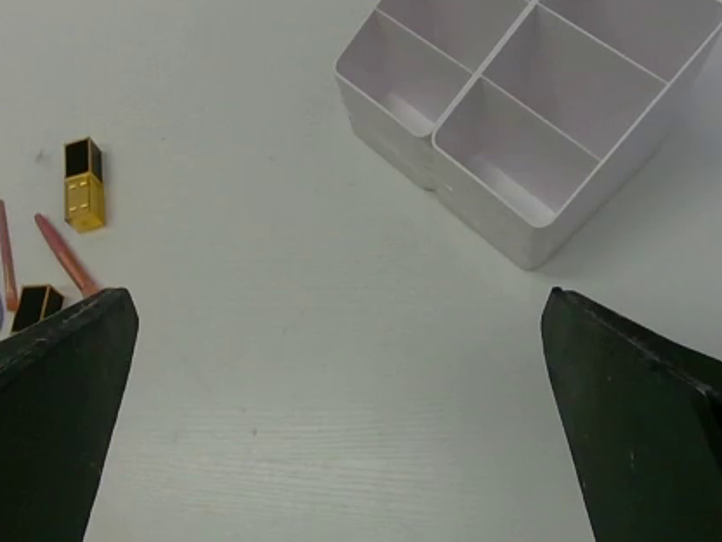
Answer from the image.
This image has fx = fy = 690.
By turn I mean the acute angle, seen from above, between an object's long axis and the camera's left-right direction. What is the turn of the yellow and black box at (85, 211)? 77°
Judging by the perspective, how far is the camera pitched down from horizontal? 65°
